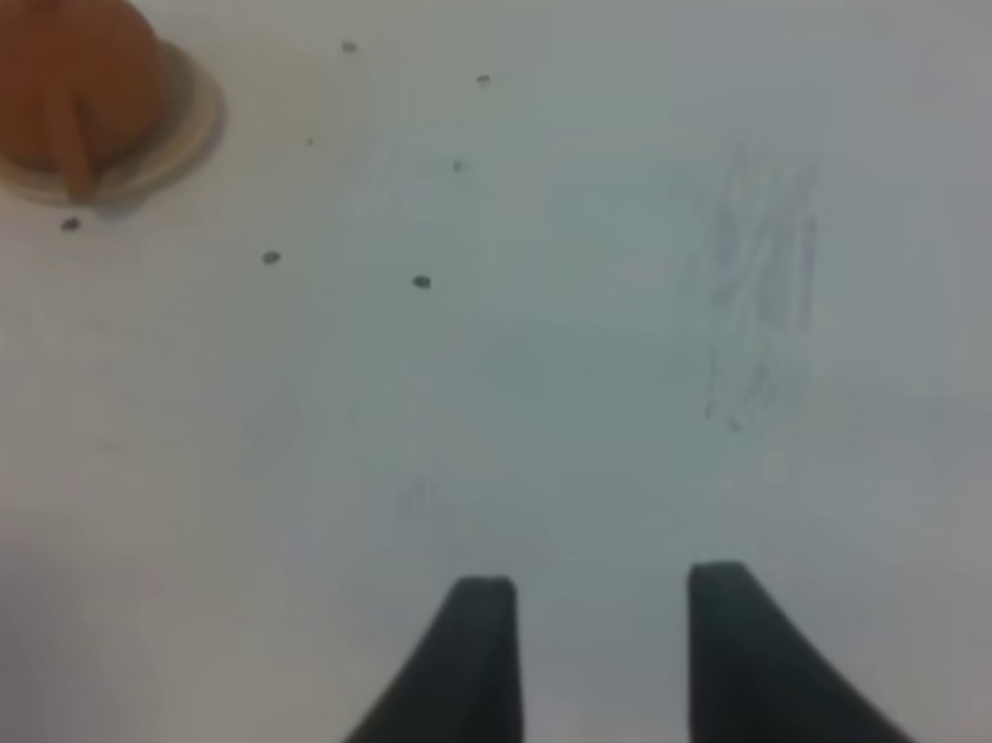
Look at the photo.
How far to go forward till I'm level with the brown teapot at (63, 78) in cm? Answer in JSON.
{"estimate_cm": 36.0}
gripper to the brown teapot at (63, 78): go left or go right? Answer in JSON.
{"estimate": "left"}
